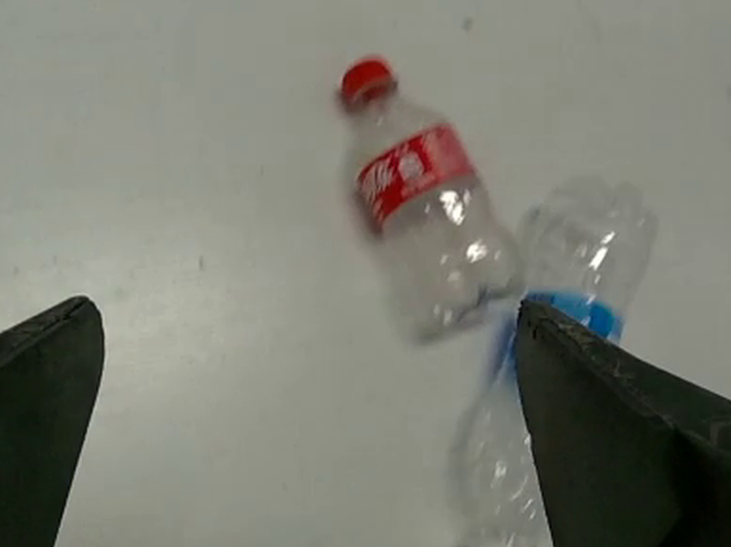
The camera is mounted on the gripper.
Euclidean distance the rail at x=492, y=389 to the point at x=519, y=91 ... no rail visible
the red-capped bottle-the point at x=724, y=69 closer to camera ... the red-capped bottle
